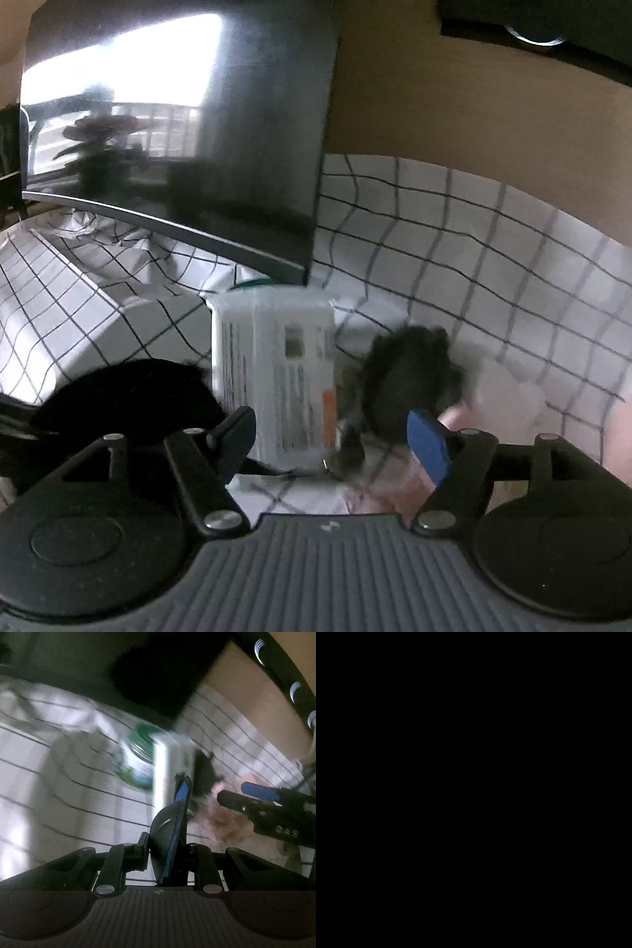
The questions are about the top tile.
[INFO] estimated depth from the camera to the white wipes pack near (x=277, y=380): 22.5 centimeters.
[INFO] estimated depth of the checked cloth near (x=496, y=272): 32.0 centimeters.
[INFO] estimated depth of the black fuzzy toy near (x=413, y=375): 24.2 centimeters.
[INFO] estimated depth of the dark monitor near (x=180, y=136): 29.7 centimeters.
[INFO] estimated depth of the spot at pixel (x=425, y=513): 5.7 centimeters.
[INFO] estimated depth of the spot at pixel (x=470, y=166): 30.0 centimeters.
